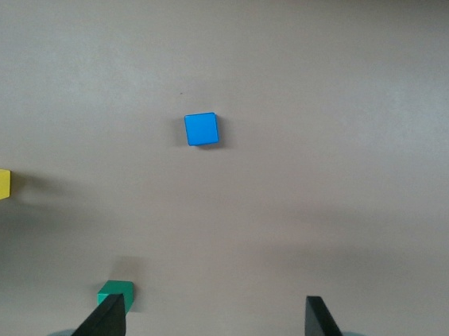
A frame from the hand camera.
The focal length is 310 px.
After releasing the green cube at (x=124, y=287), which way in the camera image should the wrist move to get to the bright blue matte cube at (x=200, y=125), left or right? right
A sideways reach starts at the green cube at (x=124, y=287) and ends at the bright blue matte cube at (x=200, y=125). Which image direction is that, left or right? right
